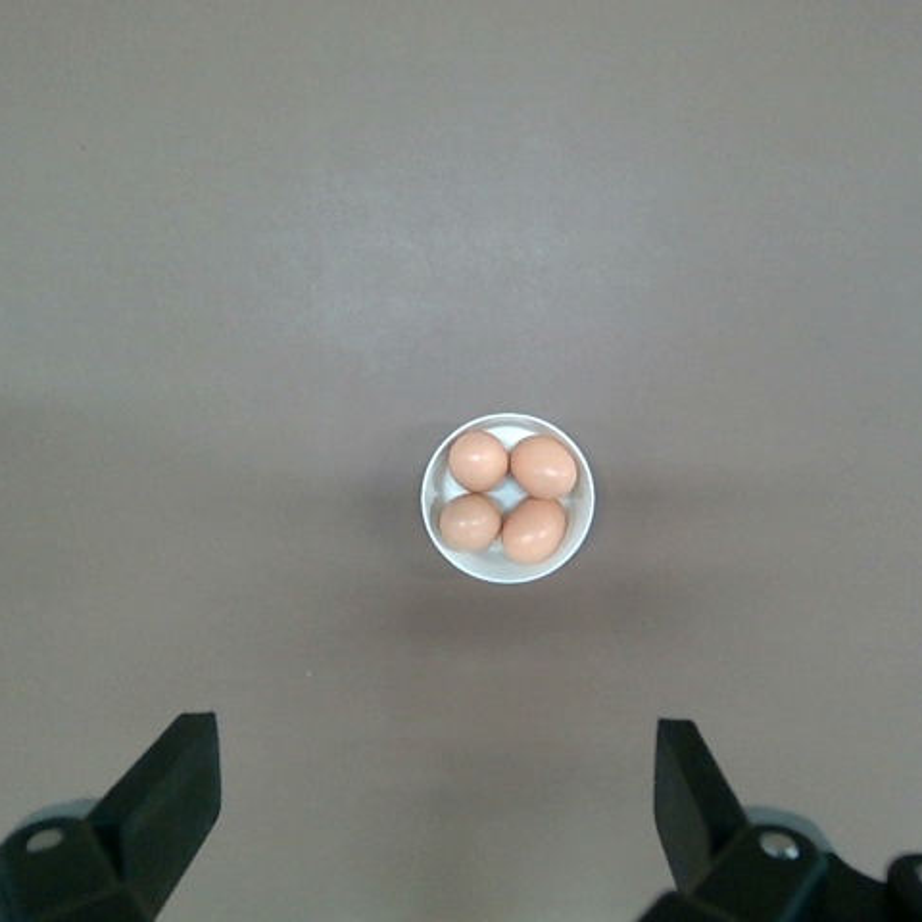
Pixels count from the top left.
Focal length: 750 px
Q1. How far laterally do the gripper fingers have to travel to be aligned with the brown egg at pixel 533,533? Roughly is fine. Don't use digits.
A1. forty-two millimetres right

Q2. Find the distance between the bowl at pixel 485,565 and the camera. Roughly is fine. Don't use digits.
A2. five hundred twenty-seven millimetres

Q3. how far is the brown egg at pixel 533,533 in front of gripper along the direction its pointing
Roughly is fine. Don't use digits.
A3. three hundred fifty millimetres

Q4. am I lined up on the bowl to within 40 millimetres
(yes/no)
A4. no

